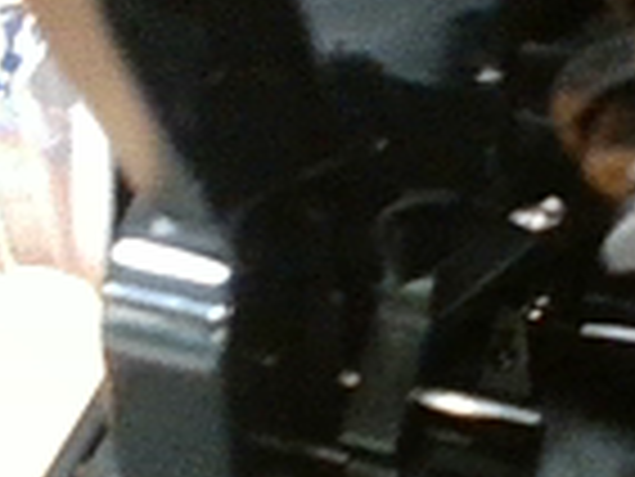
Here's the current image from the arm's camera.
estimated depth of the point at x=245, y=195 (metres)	0.096
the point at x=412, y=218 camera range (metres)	0.115
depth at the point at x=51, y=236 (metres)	0.183
